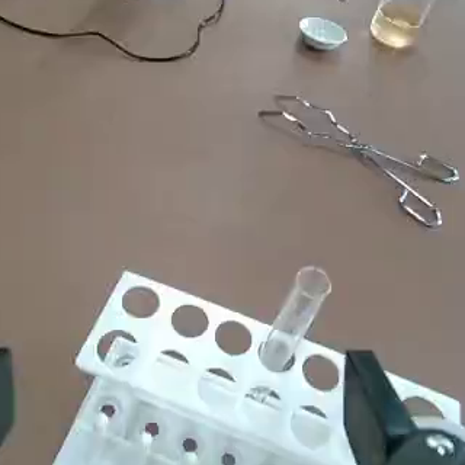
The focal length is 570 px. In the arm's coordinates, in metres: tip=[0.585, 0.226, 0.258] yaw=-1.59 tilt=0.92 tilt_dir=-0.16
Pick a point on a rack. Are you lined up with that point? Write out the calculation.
Rack: pixel (182, 387)
Going straight down, the gripper lands: below the picture
Error right in the picture ≈ 0.017 m
Error up in the picture ≈ 0.064 m
Picture right, in the arm's axes = (cos(yaw), sin(yaw)) = (cos(-1.59), sin(-1.59)) = (-0.019, -1.000)
Picture up, in the arm's axes = (-sin(yaw), cos(yaw)) = (1.000, -0.019)
Move = error right × picture right + error up × picture up = 0.017 × (-0.019, -1.000) + 0.064 × (1.000, -0.019) = (0.064, -0.018) m
New position = tip + move = (0.585, 0.226) + (0.064, -0.018) = (0.649, 0.208) m
Length of the move = √(0.064² + (-0.018)²) = 0.066 m
Lined up (within 0.02 m)? 0.066 ≥ 0.02, so no
